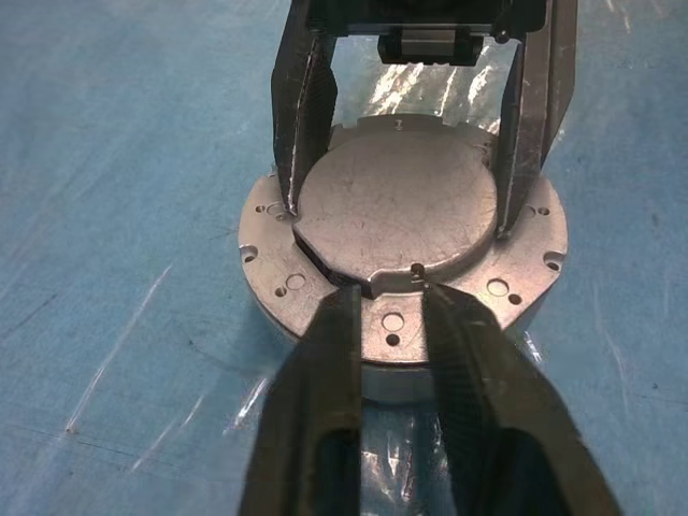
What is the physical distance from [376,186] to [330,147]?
0.090 ft

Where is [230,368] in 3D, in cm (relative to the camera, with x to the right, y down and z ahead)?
(-3.9, 3.6, 14.2)

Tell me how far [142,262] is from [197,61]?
14.7cm

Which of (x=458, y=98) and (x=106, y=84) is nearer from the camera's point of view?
(x=458, y=98)

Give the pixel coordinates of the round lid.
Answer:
[397, 210]

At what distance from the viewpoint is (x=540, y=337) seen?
0.466 ft

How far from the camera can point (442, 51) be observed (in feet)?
0.47

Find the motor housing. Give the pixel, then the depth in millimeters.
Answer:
[398,274], 102 millimeters

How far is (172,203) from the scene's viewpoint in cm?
18.4

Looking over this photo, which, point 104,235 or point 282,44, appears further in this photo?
point 104,235

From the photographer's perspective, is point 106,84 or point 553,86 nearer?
point 553,86

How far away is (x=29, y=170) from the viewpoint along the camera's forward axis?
205mm

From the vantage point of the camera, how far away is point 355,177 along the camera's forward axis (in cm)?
12.0

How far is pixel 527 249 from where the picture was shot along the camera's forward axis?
0.354ft

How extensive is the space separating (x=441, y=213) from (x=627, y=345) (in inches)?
3.33

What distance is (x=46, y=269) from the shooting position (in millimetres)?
170

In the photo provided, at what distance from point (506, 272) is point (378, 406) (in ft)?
0.19

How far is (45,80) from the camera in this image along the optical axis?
0.26 metres

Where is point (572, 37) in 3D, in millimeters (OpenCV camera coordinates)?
(60, -59, 110)
